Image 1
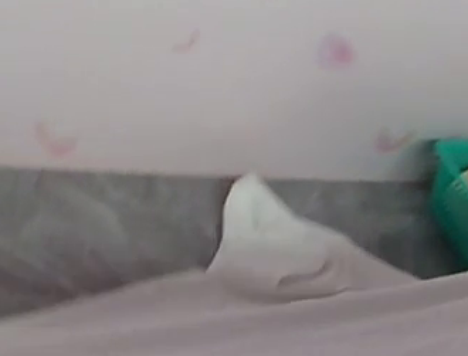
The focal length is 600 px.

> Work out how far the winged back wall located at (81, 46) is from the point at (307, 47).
Straight line: 27.2 centimetres.
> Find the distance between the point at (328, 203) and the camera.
Roughly 83.8 centimetres.
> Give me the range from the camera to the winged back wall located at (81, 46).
The winged back wall located at (81, 46) sits about 63.3 centimetres away.
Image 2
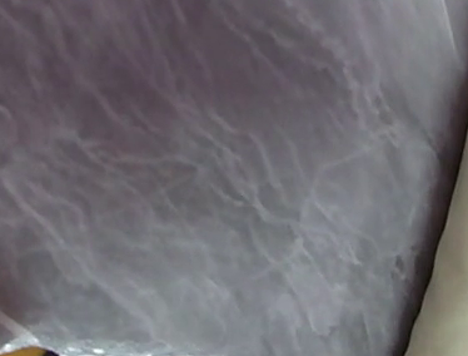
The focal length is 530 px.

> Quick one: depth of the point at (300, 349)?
The point at (300, 349) sits about 15.2 centimetres away.
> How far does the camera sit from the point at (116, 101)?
10.8 centimetres, roughly.
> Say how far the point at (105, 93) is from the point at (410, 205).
Roughly 10.4 centimetres in a straight line.
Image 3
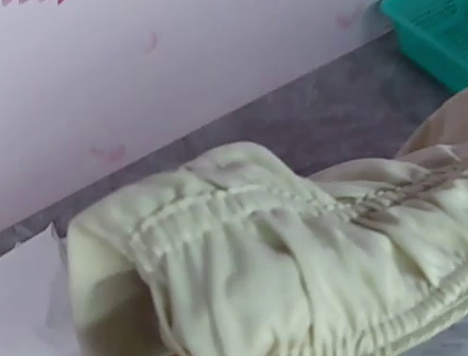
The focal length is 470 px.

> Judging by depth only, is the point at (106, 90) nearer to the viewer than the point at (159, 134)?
Yes
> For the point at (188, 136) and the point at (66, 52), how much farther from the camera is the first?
Approximately 19.4 centimetres.
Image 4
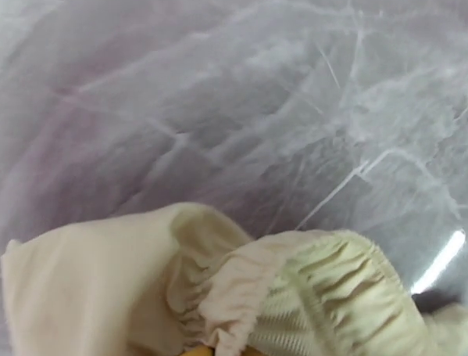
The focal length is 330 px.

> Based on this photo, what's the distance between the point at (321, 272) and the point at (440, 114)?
Roughly 11.1 centimetres in a straight line.
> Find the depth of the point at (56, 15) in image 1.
Roughly 59.8 centimetres from the viewpoint.
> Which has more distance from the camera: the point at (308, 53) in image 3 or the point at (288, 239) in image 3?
I think the point at (308, 53) in image 3.
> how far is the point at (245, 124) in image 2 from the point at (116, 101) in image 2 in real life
It's about 3.2 centimetres.
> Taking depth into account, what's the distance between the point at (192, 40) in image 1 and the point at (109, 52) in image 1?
Around 9.5 centimetres.
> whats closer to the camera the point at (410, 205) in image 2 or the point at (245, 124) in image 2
The point at (245, 124) in image 2, I think.
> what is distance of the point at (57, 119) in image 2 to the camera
Around 10.2 centimetres.
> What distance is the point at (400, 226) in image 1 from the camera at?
About 84.6 centimetres from the camera.
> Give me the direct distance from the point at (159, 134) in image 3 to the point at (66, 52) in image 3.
22.9 centimetres or so.
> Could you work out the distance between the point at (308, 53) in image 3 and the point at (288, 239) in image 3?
They're about 76.4 centimetres apart.
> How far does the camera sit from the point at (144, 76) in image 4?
Looks like 17.5 centimetres.
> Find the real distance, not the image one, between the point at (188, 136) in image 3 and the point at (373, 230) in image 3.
Best guess: 71.1 centimetres.
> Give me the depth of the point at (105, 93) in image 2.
Close to 10.6 centimetres.
